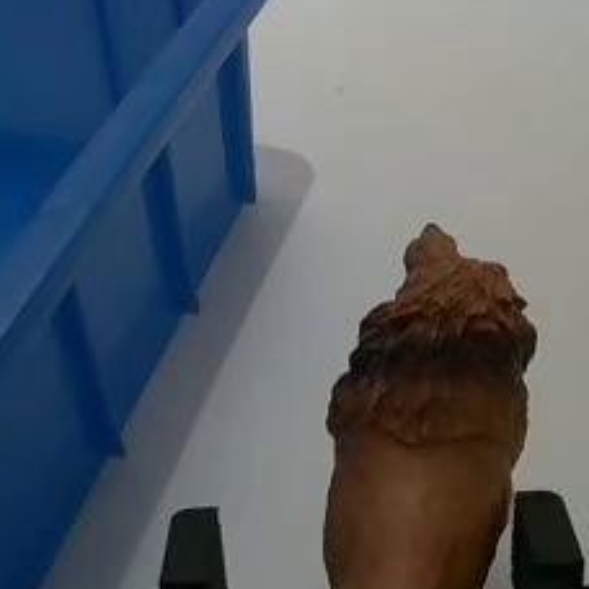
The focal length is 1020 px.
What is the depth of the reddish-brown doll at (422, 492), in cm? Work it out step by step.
Physical size ~ 2.9 cm
Opposite edges: (332, 482), (509, 502)
Apparent size = sqrt((509 - 332)**2 + (502 - 482)**2) = 178 px
Distance from the camera = focal length * physical size / apparent size = 1020 * 2.9 / 178 = 16.6 cm
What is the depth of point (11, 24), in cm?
28.7
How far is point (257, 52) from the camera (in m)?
0.358
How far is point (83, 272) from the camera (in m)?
0.191
